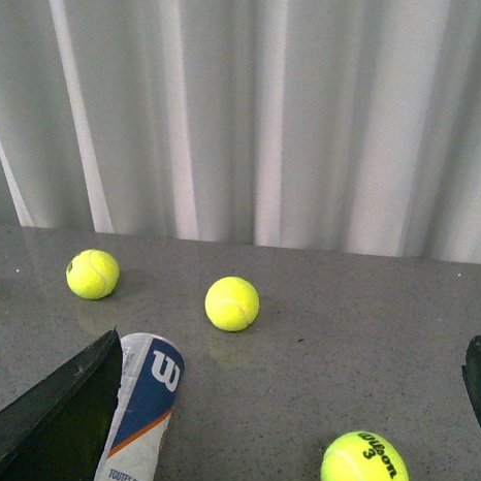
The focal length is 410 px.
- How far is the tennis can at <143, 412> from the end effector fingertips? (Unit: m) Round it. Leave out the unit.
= 0.28
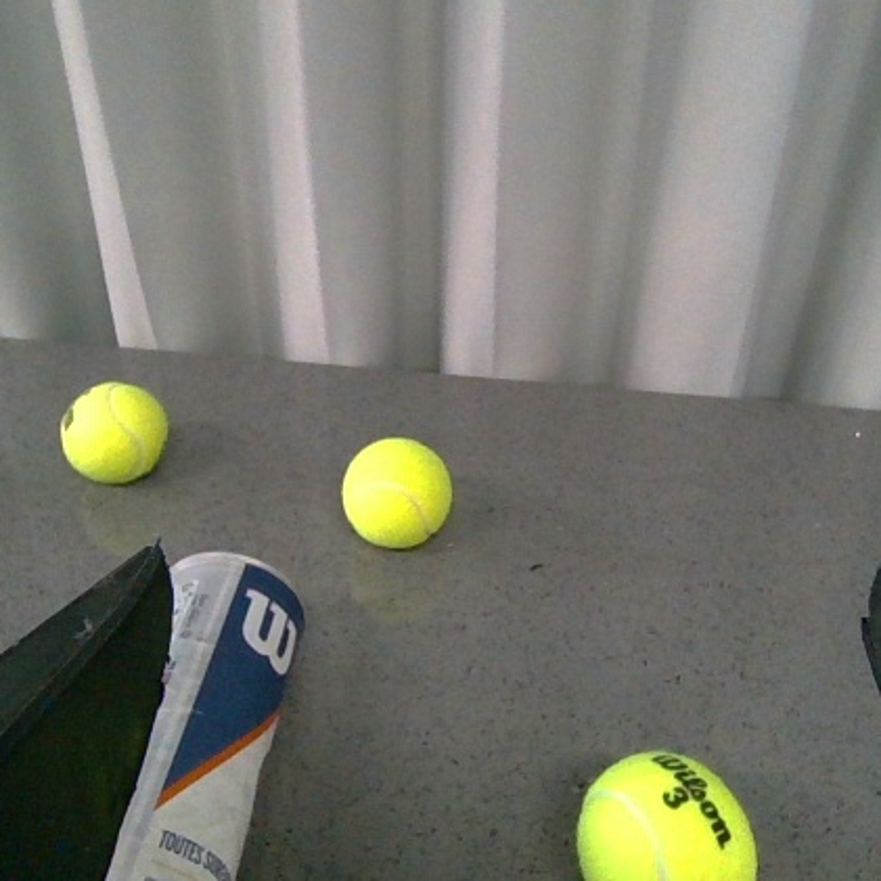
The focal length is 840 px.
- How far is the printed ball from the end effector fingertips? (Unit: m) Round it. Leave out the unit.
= 0.26
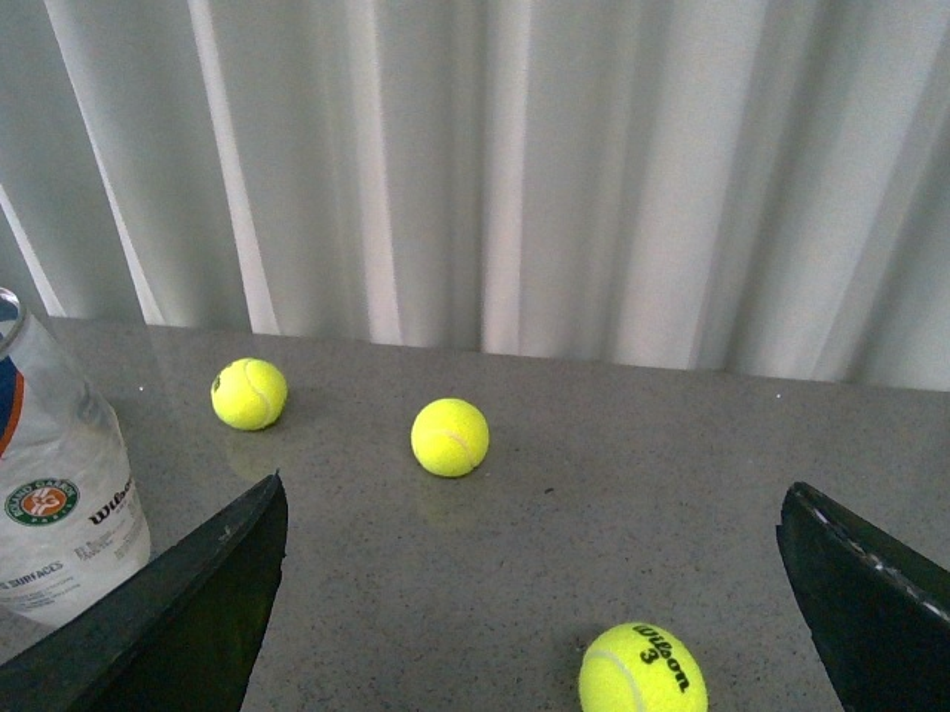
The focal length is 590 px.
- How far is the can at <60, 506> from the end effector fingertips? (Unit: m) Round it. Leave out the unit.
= 0.30
